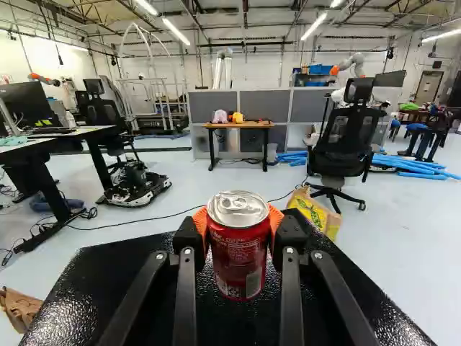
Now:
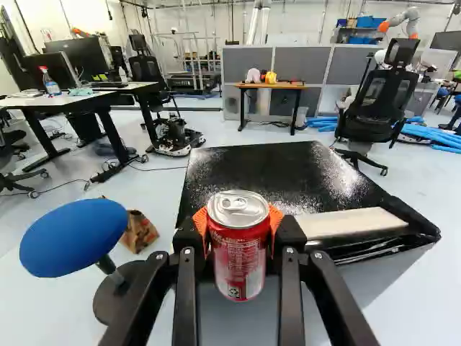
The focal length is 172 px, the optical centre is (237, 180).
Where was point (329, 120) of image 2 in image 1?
[299, 154]
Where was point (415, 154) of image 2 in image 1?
[384, 183]
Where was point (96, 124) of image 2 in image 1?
[41, 173]
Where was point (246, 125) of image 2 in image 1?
[217, 164]
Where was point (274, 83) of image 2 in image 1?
[242, 123]
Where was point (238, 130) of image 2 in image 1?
[209, 169]
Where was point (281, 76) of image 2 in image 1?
[247, 116]
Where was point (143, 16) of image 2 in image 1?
[113, 64]
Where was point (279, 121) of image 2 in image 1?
[250, 157]
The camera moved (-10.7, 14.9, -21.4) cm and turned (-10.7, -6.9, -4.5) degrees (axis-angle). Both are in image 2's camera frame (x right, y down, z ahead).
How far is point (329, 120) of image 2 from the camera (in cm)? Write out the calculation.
Match in image 1: (299, 154)
Lens distortion: small
With the camera's turn undone = (299, 154) rotated by (10.7, 6.9, 4.5) degrees = (331, 124)
Shift in y = 124 - 120 = 4 px, too small to triangulate
Depth by eye: about 294.0 cm
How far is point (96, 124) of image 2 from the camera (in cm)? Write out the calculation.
Match in image 1: (41, 173)
Lens distortion: too large to triangulate
Depth by eye: about 278.0 cm
